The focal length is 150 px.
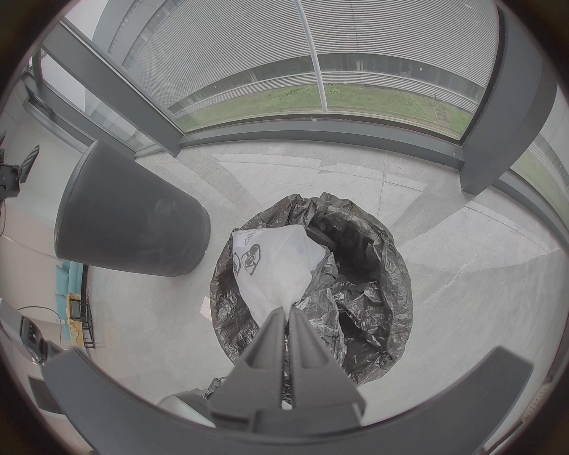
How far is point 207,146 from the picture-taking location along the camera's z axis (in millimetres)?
724

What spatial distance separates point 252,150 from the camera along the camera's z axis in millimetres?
570

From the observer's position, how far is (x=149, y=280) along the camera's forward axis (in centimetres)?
60.5

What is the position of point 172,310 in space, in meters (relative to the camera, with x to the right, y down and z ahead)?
(-0.461, 0.341, 0.500)

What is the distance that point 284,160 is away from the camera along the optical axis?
49.7 cm

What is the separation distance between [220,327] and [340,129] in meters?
0.557

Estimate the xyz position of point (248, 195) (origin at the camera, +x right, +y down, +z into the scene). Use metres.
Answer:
(-0.121, -0.110, 0.506)

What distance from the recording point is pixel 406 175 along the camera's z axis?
36.9 cm

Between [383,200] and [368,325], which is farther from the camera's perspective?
[383,200]

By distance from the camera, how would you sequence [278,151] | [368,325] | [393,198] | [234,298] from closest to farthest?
[368,325], [234,298], [393,198], [278,151]

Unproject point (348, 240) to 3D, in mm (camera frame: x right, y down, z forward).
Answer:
(68, 14, 155)

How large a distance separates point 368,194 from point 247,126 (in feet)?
1.827

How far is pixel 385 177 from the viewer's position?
1.280 feet

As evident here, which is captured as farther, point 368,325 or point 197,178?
point 197,178

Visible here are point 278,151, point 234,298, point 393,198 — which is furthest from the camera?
point 278,151

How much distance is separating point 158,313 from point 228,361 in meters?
0.431

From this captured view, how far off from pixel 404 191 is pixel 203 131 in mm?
994

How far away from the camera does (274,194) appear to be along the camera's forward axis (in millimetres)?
468

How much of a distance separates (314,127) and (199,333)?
2.641 feet

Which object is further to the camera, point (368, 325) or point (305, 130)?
point (305, 130)

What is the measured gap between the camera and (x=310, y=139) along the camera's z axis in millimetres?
481

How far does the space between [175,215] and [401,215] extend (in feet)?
2.051

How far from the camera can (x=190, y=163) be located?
74.5 cm
